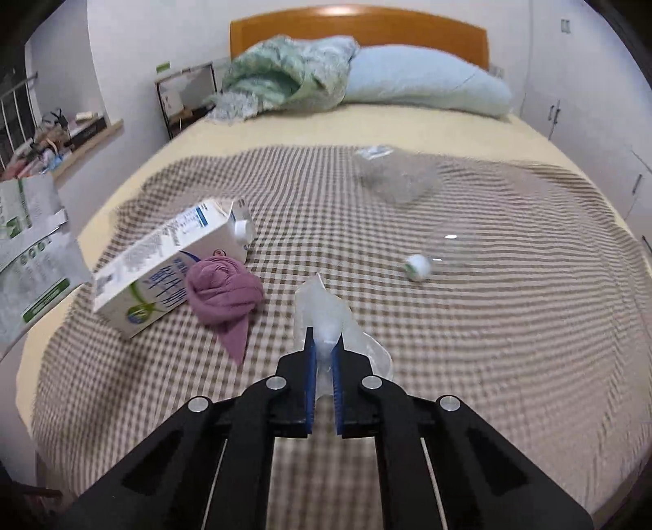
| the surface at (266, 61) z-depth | 61.5 centimetres |
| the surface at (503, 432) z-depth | 15.6 centimetres |
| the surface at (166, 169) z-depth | 47.0 centimetres |
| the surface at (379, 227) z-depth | 34.5 centimetres |
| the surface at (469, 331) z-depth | 23.5 centimetres |
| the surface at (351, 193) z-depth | 40.5 centimetres |
